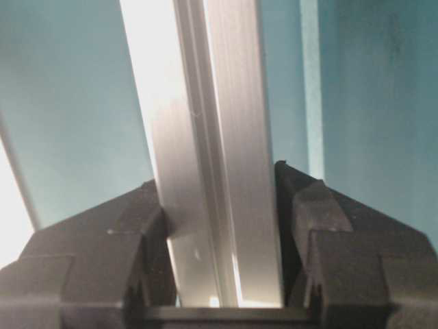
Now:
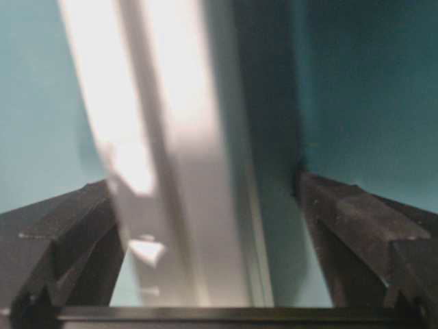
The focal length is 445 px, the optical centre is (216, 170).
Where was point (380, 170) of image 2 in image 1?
[425, 37]
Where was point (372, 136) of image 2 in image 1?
[423, 18]
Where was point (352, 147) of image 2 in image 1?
[412, 24]
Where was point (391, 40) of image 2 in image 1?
out of view
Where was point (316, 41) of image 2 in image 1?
out of view
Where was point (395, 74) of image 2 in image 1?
out of view
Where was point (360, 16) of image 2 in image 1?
out of view
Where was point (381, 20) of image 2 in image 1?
out of view
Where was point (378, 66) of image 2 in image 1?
out of view
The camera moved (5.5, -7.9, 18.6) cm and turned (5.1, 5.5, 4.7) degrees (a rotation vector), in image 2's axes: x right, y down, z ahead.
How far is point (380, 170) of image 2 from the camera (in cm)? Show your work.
Match in image 1: (425, 37)
Lens distortion: small
Without the rotation = (425, 37) rotated by (-5.1, -5.5, -4.7) degrees = (362, 69)
Shift in y = 69 - 170 = -101 px
Pixels from centre = 69 - 170 = -101 px
Depth = (focal length * move down - pixels from centre * move ahead) / shift = (445 * (-7.9) - (-101) * 18.6) / (-101) = (-3515.5 - (-1878.6)) / (-101) = -1636.9 / (-101) = 16.2 cm
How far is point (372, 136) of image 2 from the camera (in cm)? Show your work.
Match in image 1: (423, 18)
Lens distortion: small
Without the rotation = (423, 18) rotated by (-5.1, -5.5, -4.7) degrees = (358, 52)
Shift in y = 52 - 136 = -84 px
Pixels from centre = 52 - 170 = -118 px
Depth = (focal length * move down - pixels from centre * move ahead) / shift = (445 * (-7.9) - (-118) * 18.6) / (-84) = (-3515.5 - (-2194.8)) / (-84) = -1320.7 / (-84) = 15.7 cm
